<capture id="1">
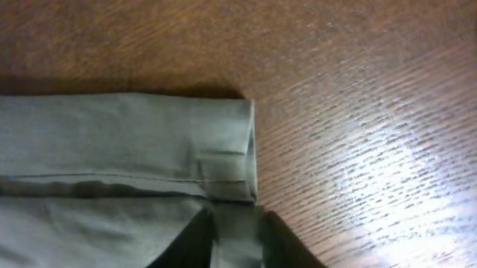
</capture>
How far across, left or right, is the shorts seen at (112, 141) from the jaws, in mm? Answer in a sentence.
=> For the fingers to line up with the shorts seen at (112, 141), the hand should shift 49 millimetres to the left.
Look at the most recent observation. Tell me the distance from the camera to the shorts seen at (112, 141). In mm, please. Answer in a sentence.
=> The range from the camera to the shorts seen at (112, 141) is 95 millimetres.
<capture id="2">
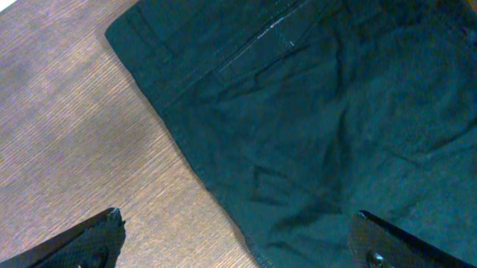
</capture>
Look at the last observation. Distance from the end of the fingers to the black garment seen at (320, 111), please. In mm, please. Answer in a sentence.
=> The black garment seen at (320, 111) lies roughly 172 millimetres from the fingertips.
